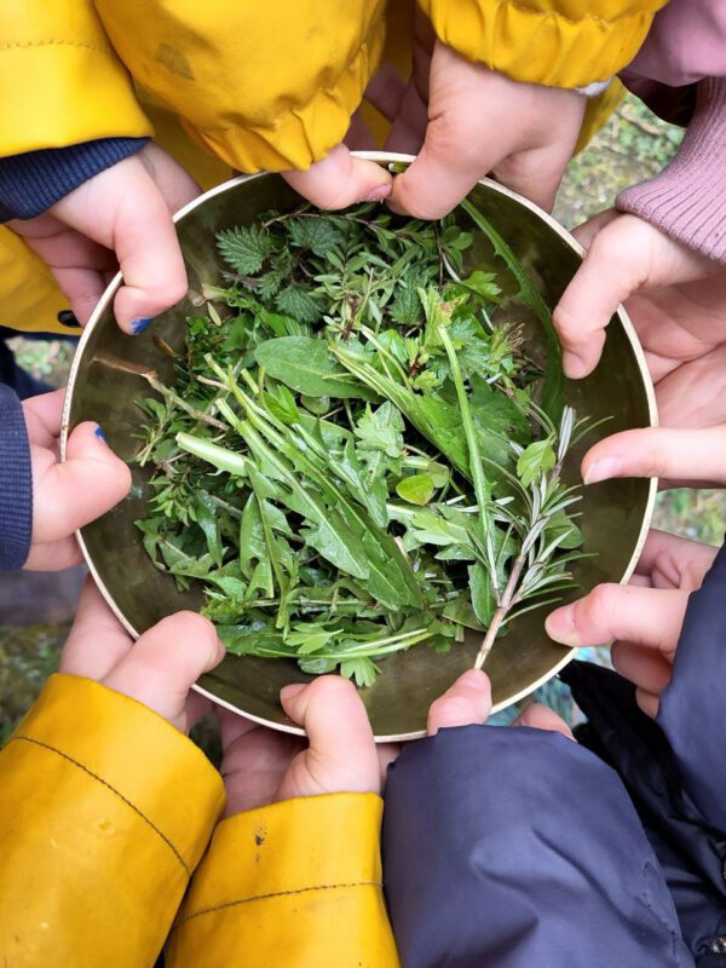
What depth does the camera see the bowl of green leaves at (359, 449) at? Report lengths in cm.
About 40 centimetres

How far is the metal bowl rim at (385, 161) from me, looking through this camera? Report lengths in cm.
About 38 centimetres

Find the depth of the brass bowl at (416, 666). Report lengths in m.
About 0.41 metres

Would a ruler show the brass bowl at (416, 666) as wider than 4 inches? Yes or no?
Yes

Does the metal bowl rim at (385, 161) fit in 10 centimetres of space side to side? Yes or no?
No

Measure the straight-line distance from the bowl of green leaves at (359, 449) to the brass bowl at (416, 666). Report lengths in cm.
About 8 centimetres

